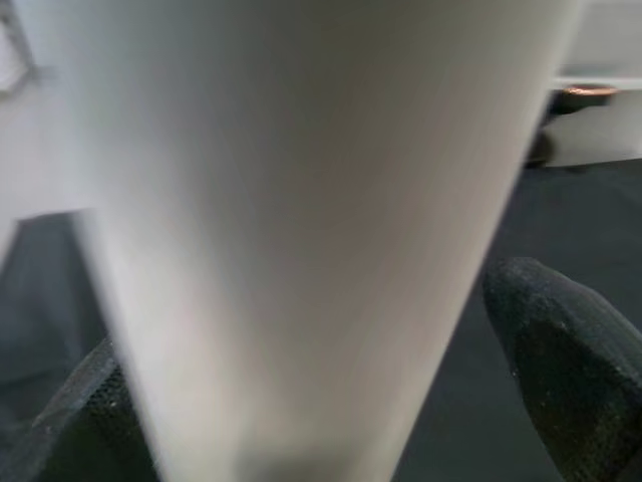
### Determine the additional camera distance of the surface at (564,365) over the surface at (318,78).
2.4 cm.

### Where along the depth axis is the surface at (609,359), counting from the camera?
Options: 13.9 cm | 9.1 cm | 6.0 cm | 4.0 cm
6.0 cm

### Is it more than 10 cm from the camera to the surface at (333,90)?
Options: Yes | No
No

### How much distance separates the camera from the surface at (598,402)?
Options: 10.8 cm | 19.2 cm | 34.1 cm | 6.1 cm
6.1 cm

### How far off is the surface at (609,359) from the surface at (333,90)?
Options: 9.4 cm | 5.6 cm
5.6 cm

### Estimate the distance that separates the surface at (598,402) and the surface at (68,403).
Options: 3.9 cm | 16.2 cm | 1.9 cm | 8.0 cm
8.0 cm

